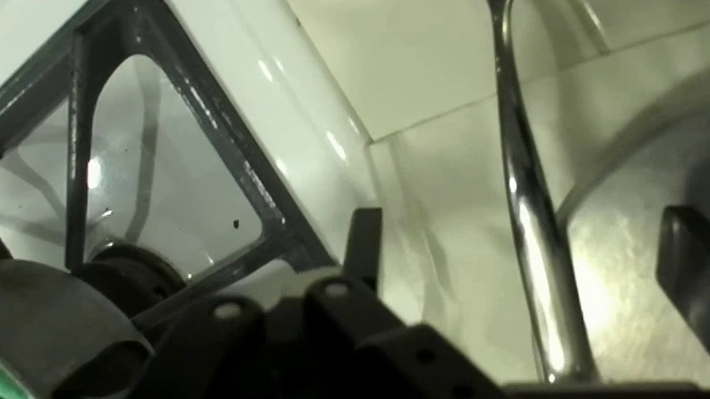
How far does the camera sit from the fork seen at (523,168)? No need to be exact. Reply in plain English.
Approximately 0.18 metres.

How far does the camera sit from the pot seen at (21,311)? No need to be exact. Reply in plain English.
Approximately 0.25 metres.

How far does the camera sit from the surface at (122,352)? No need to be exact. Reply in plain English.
Approximately 0.26 metres.

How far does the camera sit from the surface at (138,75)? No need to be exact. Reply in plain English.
Approximately 0.28 metres.

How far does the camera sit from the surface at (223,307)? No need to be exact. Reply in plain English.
Approximately 0.11 metres.

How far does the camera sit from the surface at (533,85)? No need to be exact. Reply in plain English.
Approximately 0.20 metres.

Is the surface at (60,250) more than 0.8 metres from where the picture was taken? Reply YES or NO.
NO

